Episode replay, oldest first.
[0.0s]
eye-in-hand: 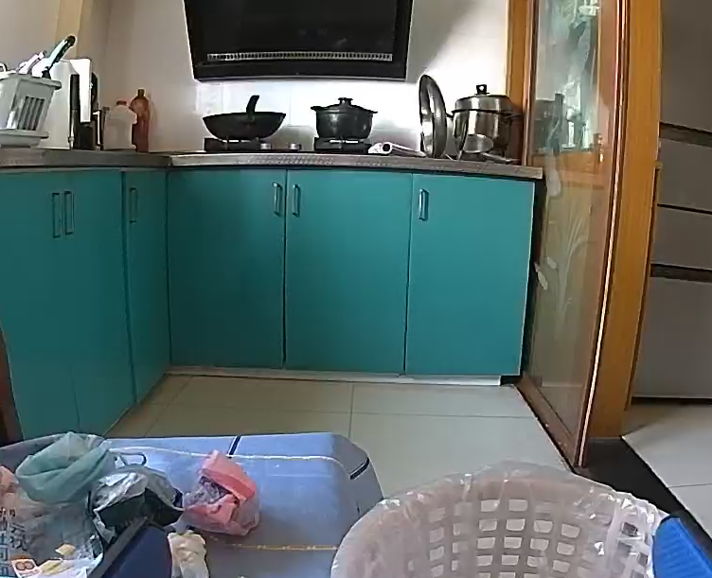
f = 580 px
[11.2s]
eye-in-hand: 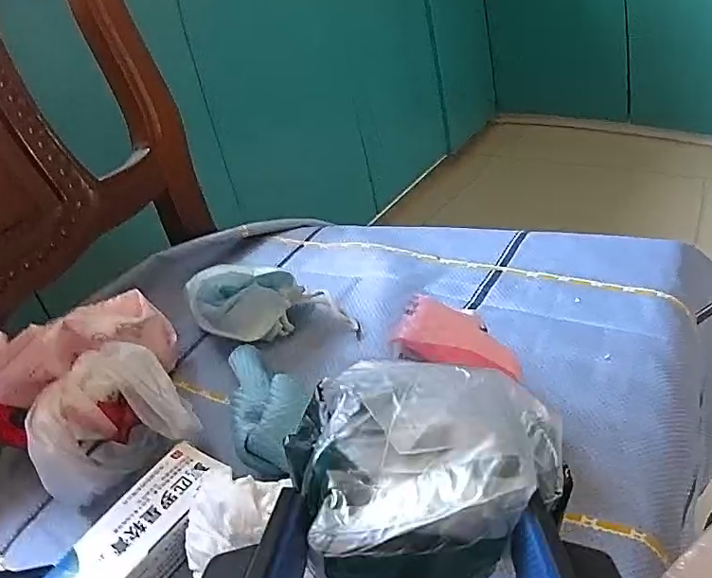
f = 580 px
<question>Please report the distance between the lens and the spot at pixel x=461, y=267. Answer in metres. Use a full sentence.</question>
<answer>The depth of the spot at pixel x=461, y=267 is 0.37 m.</answer>
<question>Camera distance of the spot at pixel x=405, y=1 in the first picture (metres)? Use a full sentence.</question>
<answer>The z-distance from the camera to the spot at pixel x=405, y=1 in the first picture is 2.08 m.</answer>
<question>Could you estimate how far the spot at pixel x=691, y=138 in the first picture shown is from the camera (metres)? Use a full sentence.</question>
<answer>The distance from the camera to the spot at pixel x=691, y=138 in the first picture shown is 1.73 m.</answer>
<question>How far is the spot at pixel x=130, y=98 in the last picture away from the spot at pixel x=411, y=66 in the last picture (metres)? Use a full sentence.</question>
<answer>The straight-line distance between the spot at pixel x=130, y=98 in the last picture and the spot at pixel x=411, y=66 in the last picture is 0.99 m.</answer>
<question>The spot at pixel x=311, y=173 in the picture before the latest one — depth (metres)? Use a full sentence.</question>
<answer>The camera's distance to the spot at pixel x=311, y=173 in the picture before the latest one comes out to 1.94 m.</answer>
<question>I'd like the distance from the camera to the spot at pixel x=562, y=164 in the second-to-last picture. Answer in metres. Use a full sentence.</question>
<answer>Relative to the camera, the spot at pixel x=562, y=164 in the second-to-last picture sits at a depth of 1.76 m.</answer>
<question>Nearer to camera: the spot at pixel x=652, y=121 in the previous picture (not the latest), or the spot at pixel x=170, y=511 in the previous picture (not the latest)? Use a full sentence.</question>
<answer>Of the two, the spot at pixel x=652, y=121 in the previous picture (not the latest) and the spot at pixel x=170, y=511 in the previous picture (not the latest), the one nearest the camera is the spot at pixel x=170, y=511 in the previous picture (not the latest).</answer>
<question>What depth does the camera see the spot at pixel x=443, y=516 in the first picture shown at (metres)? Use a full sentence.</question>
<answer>The distance between the lens and the spot at pixel x=443, y=516 in the first picture shown is 0.43 m.</answer>
